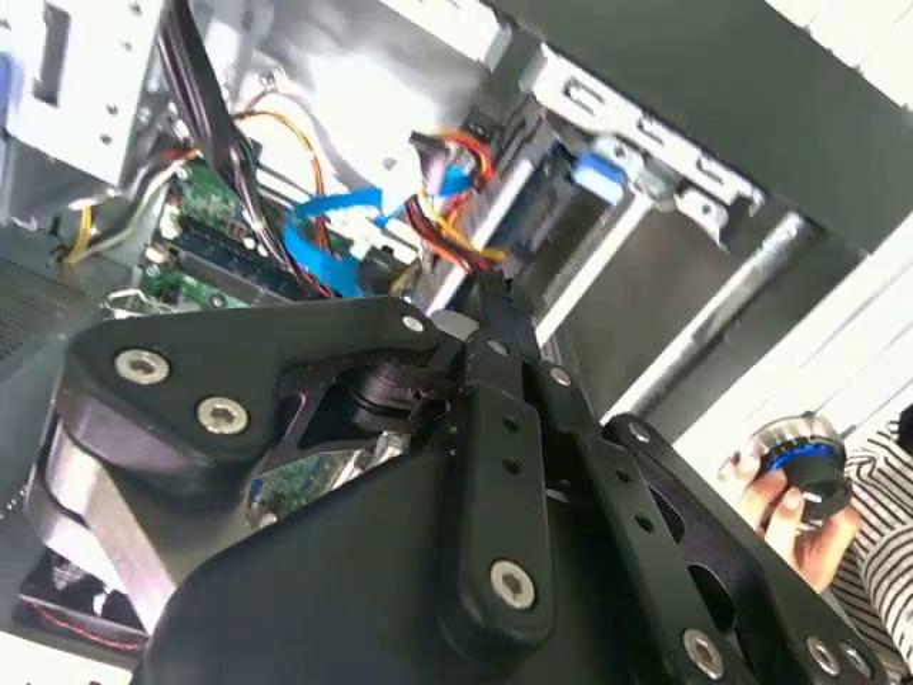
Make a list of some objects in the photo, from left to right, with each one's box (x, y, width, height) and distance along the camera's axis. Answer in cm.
- green circuit board: [138, 267, 110, 41]; 36.5 cm
- black cable bundle: [158, 0, 104, 218]; 19.6 cm
- green circuit board: [177, 161, 71, 79]; 33.5 cm
- green circuit board: [253, 451, 101, 68]; 46.4 cm
- blue flat cable: [282, 173, 190, 124]; 17.3 cm
- red yellow wire: [441, 131, 54, 50]; 24.1 cm
- blue flat cable: [769, 444, 66, 27]; 41.6 cm

